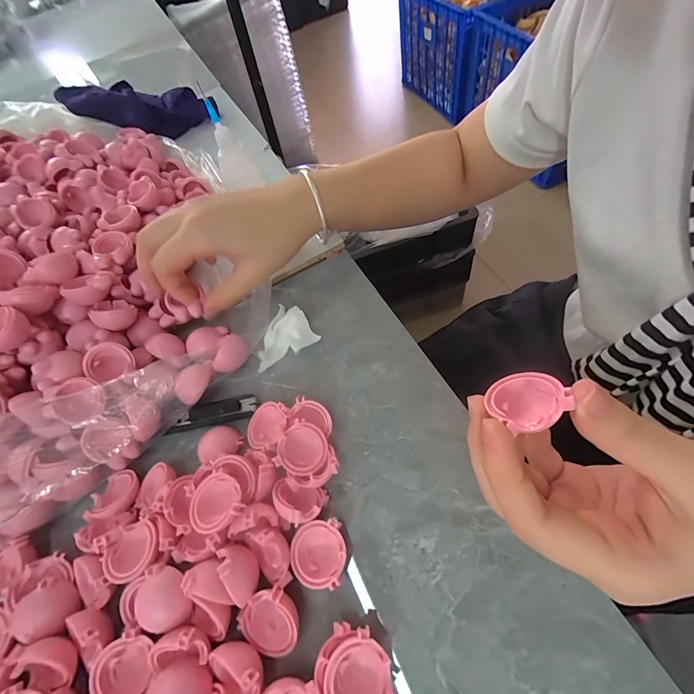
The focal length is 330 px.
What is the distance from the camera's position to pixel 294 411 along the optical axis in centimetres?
21.1

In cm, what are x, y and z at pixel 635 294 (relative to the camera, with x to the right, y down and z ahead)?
(20.0, -3.7, 22.8)

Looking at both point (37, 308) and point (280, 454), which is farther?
point (37, 308)

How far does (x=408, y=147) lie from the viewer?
0.309 metres

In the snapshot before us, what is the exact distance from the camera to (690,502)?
0.119 meters

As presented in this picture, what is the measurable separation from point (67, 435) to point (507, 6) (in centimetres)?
196.6

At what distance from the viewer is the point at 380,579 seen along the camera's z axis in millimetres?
173

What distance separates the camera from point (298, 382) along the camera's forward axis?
0.779ft

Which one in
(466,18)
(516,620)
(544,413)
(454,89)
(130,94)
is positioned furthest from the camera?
(454,89)

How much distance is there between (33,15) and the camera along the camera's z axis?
0.943 m

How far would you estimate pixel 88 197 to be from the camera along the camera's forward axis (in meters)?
0.303

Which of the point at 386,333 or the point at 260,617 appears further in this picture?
the point at 386,333

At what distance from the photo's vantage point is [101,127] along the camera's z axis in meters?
0.401

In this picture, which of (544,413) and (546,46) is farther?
(546,46)

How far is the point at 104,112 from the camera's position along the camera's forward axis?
1.290 feet

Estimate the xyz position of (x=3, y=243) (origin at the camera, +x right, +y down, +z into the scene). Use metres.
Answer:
(-0.283, -0.085, 0.271)

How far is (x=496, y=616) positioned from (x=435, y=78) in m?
2.174

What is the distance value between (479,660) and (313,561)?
0.089m

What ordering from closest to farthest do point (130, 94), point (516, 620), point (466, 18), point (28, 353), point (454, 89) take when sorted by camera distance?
point (516, 620) → point (28, 353) → point (130, 94) → point (466, 18) → point (454, 89)

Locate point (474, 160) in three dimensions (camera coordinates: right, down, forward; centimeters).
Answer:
(12.4, -18.2, 32.0)

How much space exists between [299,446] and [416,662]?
11.8 cm

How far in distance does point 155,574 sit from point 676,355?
329mm

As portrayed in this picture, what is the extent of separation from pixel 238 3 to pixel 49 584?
1.692 metres
